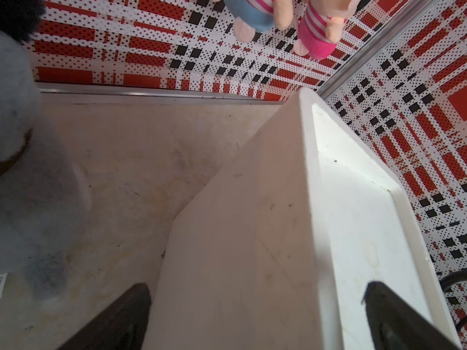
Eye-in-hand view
Only counting the approach direction, the grey plush toy located at (x=9, y=192) is forward of the fingertip plane by 0.089 meters.
The lateral shift required before the jaws line up with the grey plush toy located at (x=9, y=192) is 0.196 meters left.
